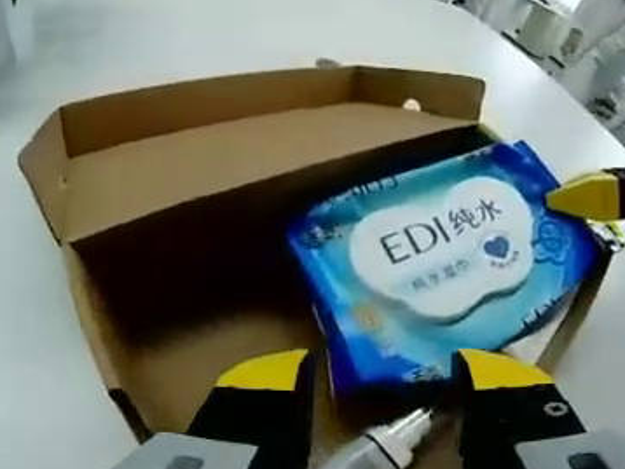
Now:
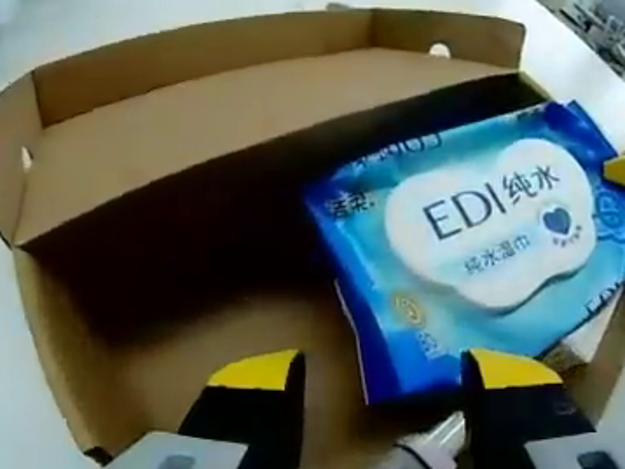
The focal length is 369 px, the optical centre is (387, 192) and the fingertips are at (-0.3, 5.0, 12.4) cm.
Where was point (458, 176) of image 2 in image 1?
[410, 212]
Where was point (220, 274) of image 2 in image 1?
[216, 291]
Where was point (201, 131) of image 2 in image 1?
[203, 171]
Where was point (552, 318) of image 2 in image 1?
[491, 329]
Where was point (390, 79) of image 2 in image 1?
[366, 130]
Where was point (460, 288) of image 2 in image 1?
[409, 303]
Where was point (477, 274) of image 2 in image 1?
[423, 291]
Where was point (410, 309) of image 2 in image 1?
[369, 319]
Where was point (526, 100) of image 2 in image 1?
[478, 144]
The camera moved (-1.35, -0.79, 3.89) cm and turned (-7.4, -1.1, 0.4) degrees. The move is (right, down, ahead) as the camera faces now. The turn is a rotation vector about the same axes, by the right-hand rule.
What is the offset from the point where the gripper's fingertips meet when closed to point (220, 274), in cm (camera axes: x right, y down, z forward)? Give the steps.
In image 1: (216, 291)
Lens distortion: too large to triangulate
Depth: about 17.2 cm
Right of the camera: about -8.5 cm
Down from the camera: about 4.2 cm
From the fingertips = (right, down, depth) - fingertips = (-8.5, 4.2, 17.2) - (-0.3, 5.0, 12.4) = (-8.2, -0.8, 4.8) cm
Between the fingers? no
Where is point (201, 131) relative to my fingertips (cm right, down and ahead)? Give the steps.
In image 1: (203, 171)
Lens distortion: too large to triangulate
Depth: about 13.0 cm
Right of the camera: about -7.3 cm
Down from the camera: about -2.4 cm
From the fingertips = (right, down, depth) - fingertips = (-7.3, -2.4, 13.0) - (-0.3, 5.0, 12.4) = (-7.0, -7.4, 0.6) cm
Between the fingers? no
